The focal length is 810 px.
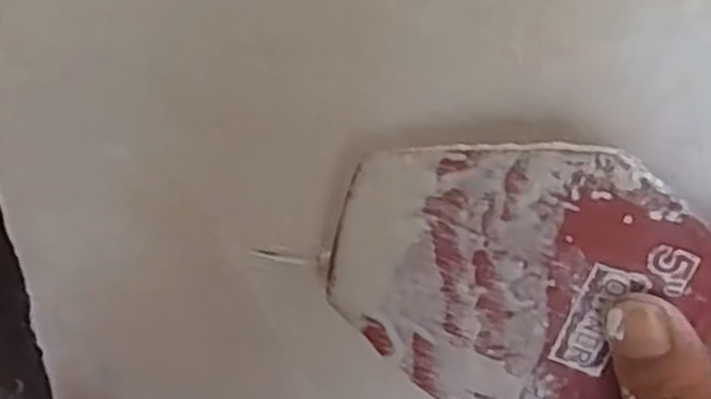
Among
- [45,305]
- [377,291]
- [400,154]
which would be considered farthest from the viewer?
[45,305]

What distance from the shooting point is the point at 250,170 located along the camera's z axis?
0.240m

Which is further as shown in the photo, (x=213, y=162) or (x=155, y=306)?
(x=155, y=306)

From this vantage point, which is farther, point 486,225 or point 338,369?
point 338,369

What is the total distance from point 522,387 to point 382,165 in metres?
0.081

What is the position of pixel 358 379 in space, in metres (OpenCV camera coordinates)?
(0.001, 0.065, 0.291)

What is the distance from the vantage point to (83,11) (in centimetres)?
20.7

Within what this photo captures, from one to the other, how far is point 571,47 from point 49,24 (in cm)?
13.6

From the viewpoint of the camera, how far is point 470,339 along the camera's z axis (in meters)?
0.239

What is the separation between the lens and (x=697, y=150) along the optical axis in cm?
23.4

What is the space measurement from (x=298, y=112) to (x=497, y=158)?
5.7cm

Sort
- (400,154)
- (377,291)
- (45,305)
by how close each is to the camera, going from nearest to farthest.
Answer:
(400,154), (377,291), (45,305)

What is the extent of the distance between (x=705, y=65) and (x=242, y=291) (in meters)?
0.157

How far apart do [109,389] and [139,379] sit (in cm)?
1.2

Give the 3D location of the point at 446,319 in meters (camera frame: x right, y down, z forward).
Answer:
(0.027, 0.035, 0.239)

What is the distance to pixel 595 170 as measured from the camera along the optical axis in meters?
0.200

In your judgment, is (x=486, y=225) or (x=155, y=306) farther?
(x=155, y=306)

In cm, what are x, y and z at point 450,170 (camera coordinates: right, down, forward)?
(2.5, -0.7, 21.4)

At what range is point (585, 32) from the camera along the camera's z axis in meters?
0.214

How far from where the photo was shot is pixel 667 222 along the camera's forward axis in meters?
0.201

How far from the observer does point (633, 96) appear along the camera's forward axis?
22.4 cm

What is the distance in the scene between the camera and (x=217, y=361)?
29.0 centimetres
